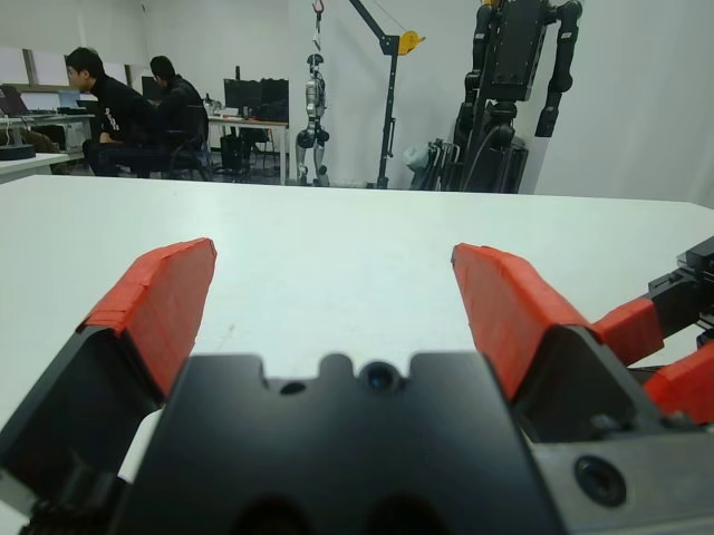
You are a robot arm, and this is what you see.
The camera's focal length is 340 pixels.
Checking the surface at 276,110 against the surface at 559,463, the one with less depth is the surface at 559,463.
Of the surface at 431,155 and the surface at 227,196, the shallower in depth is the surface at 227,196.
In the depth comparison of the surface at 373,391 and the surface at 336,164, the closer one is the surface at 373,391.
